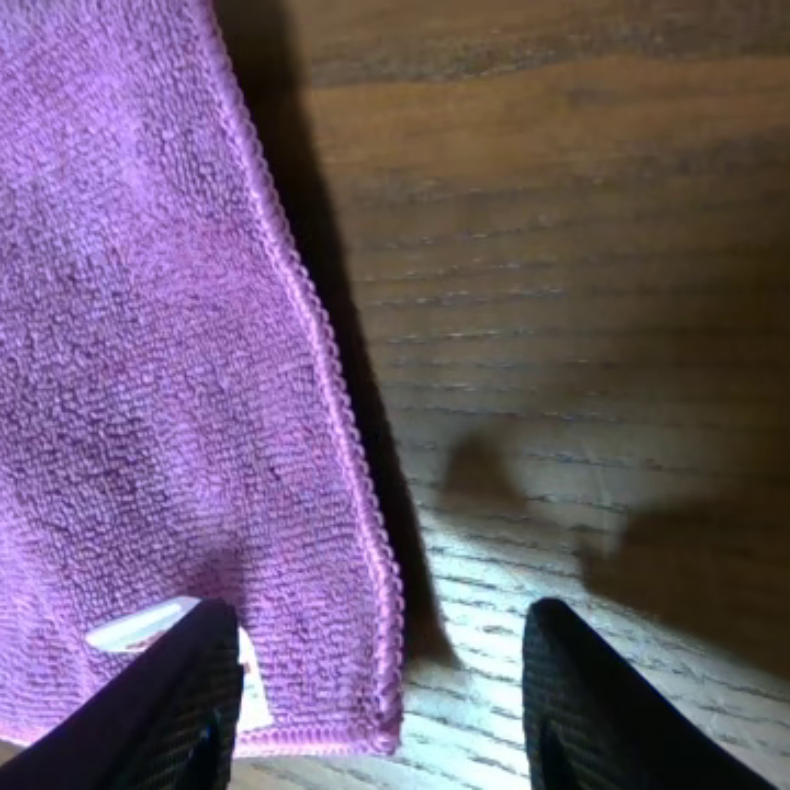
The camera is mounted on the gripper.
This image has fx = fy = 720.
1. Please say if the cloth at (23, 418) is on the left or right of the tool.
From what I can see, left.
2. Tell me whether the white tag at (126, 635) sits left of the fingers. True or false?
true
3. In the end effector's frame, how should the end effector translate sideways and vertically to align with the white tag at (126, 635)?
Move the gripper 4.6 cm to the left and 2.4 cm down.
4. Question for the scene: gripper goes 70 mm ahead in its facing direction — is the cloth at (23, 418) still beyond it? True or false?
false
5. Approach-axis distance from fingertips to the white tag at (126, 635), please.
About 2.9 cm, forward only.
